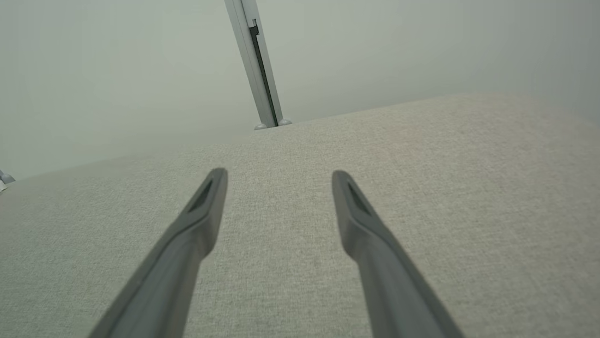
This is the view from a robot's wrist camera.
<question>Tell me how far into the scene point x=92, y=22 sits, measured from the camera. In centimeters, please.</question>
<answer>59.0 cm</answer>
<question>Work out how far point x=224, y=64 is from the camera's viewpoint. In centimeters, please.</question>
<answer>64.7 cm</answer>
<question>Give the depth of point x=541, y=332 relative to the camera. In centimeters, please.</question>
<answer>15.3 cm</answer>
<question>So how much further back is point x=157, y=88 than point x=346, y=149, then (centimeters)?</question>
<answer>35.3 cm</answer>
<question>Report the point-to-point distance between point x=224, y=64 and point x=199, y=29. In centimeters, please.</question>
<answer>9.4 cm</answer>
